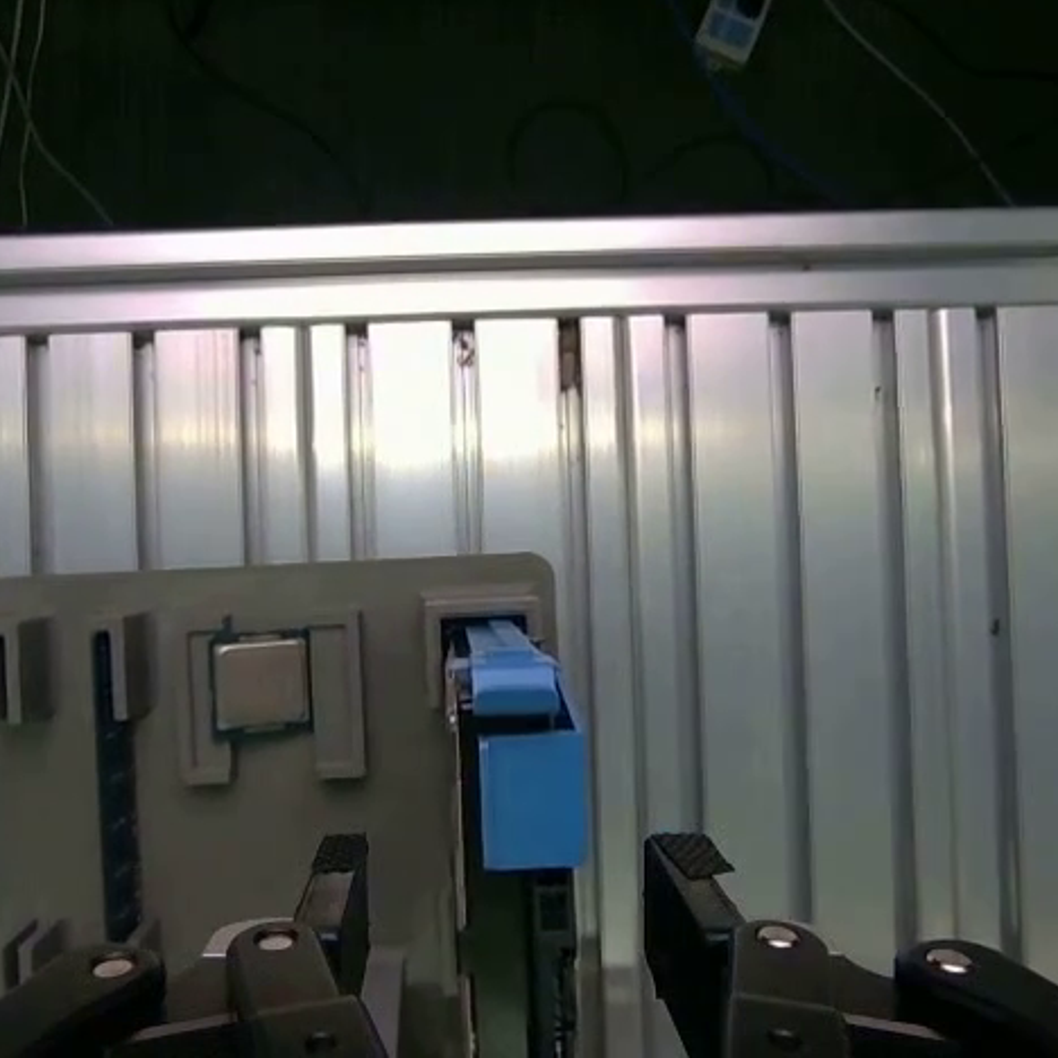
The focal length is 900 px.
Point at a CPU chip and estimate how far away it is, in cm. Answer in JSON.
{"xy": [258, 686], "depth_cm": 31.5}
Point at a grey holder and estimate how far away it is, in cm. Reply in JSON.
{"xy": [53, 880], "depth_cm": 32.3}
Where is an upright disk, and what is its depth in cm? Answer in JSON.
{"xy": [525, 790], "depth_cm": 17.5}
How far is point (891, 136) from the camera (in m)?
1.191
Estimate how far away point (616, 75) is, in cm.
117.8
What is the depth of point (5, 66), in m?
1.176
